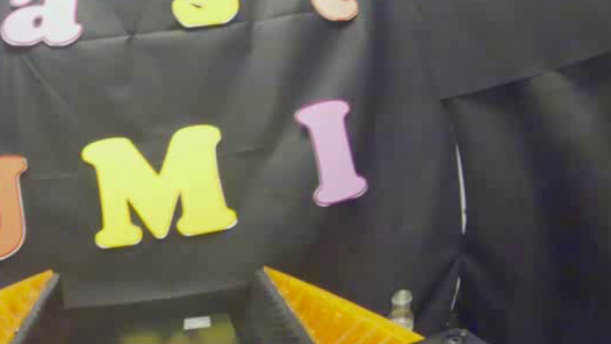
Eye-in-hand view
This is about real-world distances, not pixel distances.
Q1. What's the distance between the spot at pixel (430, 109) and the spot at pixel (245, 173)? Tell me briefly.
A1. It comes to 652 millimeters.

Q2. What's the length of the vector from the spot at pixel (62, 243) to the spot at pixel (404, 31)? Tell me briefly.
A2. Around 1241 millimeters.

Q3. How far away from the viewer does the spot at pixel (62, 243) sit? Tell me briefly.
A3. Close to 733 millimeters.

